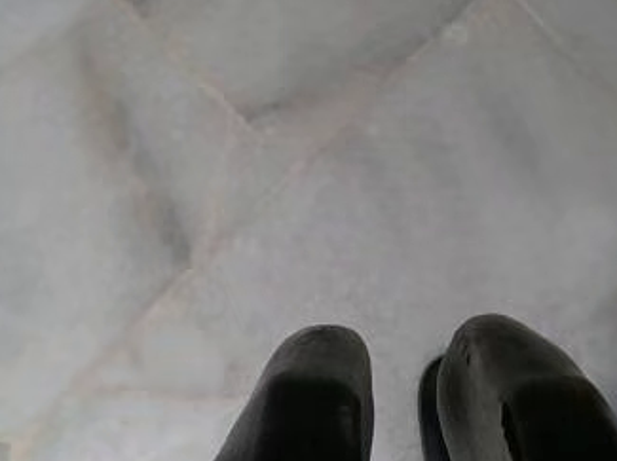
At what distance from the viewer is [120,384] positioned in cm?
70.2

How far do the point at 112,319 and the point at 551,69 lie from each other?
1.477 feet

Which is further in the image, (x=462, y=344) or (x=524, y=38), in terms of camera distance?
(x=524, y=38)

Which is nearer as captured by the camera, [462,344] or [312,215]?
[462,344]

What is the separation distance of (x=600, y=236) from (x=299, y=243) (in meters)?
0.261

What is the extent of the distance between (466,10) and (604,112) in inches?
5.99

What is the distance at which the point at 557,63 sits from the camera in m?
0.679

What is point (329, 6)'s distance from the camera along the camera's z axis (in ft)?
2.367

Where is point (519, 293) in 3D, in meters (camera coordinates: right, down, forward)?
(0.181, 0.054, 0.655)

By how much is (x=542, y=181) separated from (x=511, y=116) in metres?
0.063

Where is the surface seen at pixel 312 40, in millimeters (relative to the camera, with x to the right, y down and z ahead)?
(4, -170, 719)

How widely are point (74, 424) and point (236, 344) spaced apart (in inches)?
6.57

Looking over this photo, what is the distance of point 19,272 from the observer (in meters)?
0.737

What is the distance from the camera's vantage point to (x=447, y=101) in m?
0.690

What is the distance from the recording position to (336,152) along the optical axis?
699mm

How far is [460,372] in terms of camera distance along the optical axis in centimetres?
8.9

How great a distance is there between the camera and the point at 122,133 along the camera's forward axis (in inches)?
29.06

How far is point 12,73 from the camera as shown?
0.769 meters

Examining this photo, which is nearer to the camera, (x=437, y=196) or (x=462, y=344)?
(x=462, y=344)

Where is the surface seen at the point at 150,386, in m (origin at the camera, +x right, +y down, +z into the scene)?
(-0.141, 0.141, 0.697)

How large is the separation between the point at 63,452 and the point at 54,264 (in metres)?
0.173
